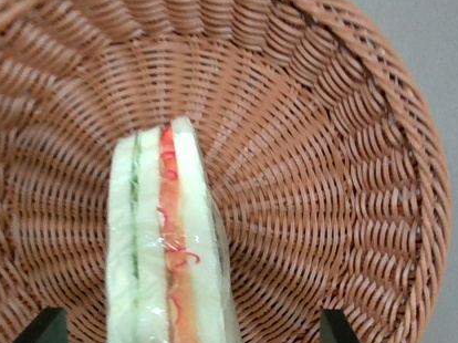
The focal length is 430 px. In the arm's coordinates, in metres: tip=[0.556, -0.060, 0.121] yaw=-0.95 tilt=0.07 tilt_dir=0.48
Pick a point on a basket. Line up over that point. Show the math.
Basket: at (336, 128)
Going straight down, the gripper lands at: (198, 302)
Error right in the picture ≈ 0.080 m
Error up in the picture ≈ 0.073 m
Picture right, in the arm's axes = (cos(yaw), sin(yaw)) = (cos(-0.95), sin(-0.95)) = (0.582, -0.813)
Picture up, in the arm's axes = (-sin(yaw), cos(yaw)) = (0.813, 0.582)
Move = error right × picture right + error up × picture up = 0.080 × (0.582, -0.813) + 0.073 × (0.813, 0.582) = (0.106, -0.023) m
Target = tip + move = (0.556, -0.060) + (0.106, -0.023) = (0.662, -0.083) m
Distance to move = √(0.106² + (-0.023)²) = 0.108 m
Lined up already (within 0.02 m)? 0.108 ≥ 0.02, so no
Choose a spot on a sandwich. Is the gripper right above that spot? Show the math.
Sandwich: at (168, 284)
Going straight down, the gripper lands at: (198, 302)
Error right in the picture ≈ -0.013 m
Error up in the picture ≈ 0.007 m
Picture right, in the arm's axes = (cos(yaw), sin(yaw)) = (cos(-0.95), sin(-0.95)) = (0.582, -0.813)
Picture up, in the arm's axes = (-sin(yaw), cos(yaw)) = (0.813, 0.582)
Move = error right × picture right + error up × picture up = -0.013 × (0.582, -0.813) + 0.007 × (0.813, 0.582) = (-0.002, 0.015) m
Target = tip + move = (0.556, -0.060) + (-0.002, 0.015) = (0.554, -0.045) m
Distance to move = √((-0.002)² + 0.015²) = 0.015 m
Lined up (within 0.02 m)? 0.015 < 0.02, so yes
